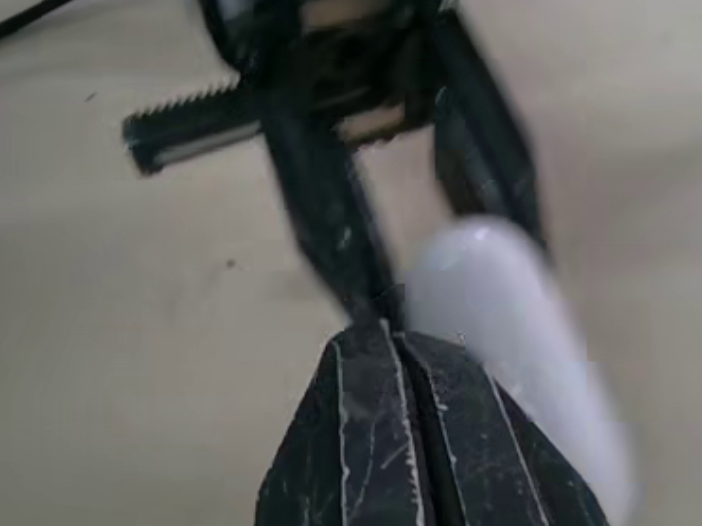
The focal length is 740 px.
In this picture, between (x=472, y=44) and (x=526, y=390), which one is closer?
(x=526, y=390)

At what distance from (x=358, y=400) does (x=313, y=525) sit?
0.01 meters

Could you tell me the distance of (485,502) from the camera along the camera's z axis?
6.3 centimetres

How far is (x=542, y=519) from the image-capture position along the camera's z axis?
0.06m

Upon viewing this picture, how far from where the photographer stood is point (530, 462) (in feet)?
0.22

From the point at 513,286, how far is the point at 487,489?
0.166 feet

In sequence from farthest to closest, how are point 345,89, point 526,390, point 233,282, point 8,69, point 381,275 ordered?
point 8,69 → point 233,282 → point 345,89 → point 381,275 → point 526,390

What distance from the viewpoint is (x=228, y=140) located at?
0.17 meters

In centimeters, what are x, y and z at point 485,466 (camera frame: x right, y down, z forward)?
(1.2, 1.8, 6.6)

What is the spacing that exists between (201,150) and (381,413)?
11.4cm

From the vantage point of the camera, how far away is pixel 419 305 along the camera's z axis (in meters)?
0.12

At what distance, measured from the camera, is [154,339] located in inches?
8.28

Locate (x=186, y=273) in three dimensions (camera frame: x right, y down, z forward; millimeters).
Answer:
(-49, 3, 220)

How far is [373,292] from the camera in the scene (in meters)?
0.13

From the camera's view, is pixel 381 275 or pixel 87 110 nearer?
pixel 381 275

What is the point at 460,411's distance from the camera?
7.2 centimetres

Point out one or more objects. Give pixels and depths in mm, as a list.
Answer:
- case (513, 328): 107 mm
